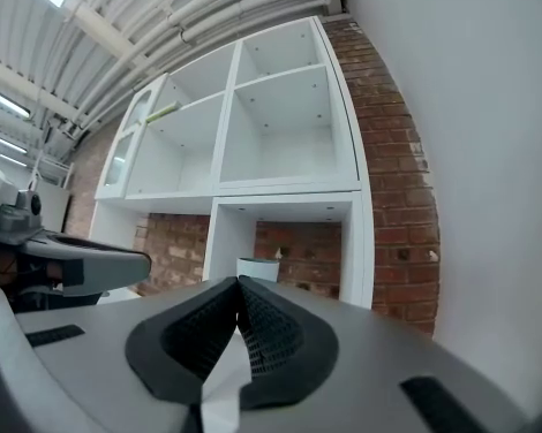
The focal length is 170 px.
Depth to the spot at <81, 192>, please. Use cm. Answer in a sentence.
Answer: The depth of the spot at <81, 192> is 136.9 centimetres.
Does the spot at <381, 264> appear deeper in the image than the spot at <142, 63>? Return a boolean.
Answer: false
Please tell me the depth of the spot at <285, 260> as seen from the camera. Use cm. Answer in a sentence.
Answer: In camera coordinates, the spot at <285, 260> has a depth of 59.2 centimetres.
